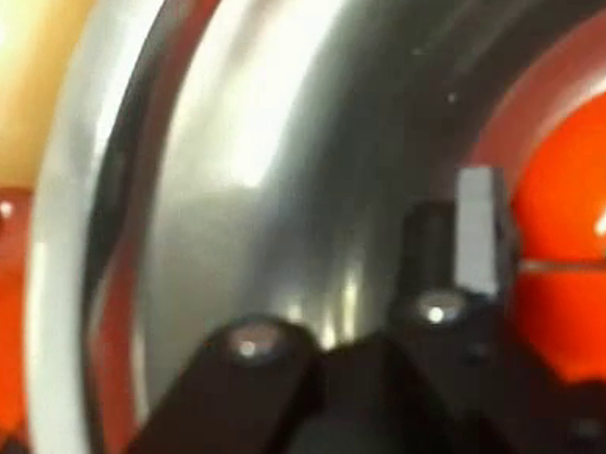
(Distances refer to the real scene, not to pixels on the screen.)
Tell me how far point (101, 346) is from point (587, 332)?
66mm

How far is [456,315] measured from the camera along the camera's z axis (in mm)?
122

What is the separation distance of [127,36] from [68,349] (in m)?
0.043

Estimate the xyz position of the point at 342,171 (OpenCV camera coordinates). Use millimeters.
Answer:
(6, -9, 187)

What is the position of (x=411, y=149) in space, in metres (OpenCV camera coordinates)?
(0.018, -0.013, 0.192)

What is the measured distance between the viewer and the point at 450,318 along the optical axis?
0.400 feet

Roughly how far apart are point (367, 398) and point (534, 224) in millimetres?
46

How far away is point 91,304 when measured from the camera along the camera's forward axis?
16.4 cm

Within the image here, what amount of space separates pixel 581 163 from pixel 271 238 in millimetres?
53

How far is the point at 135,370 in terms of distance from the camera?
0.564ft

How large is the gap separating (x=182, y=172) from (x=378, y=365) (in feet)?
0.192

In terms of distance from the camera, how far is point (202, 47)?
0.541 ft

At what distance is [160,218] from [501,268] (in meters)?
0.056

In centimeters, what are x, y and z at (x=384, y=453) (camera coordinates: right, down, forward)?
(0.8, 2.3, 11.9)

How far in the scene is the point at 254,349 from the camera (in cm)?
11.7

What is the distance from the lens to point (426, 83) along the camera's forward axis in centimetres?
18.9

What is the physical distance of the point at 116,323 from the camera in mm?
167

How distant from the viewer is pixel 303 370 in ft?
0.377
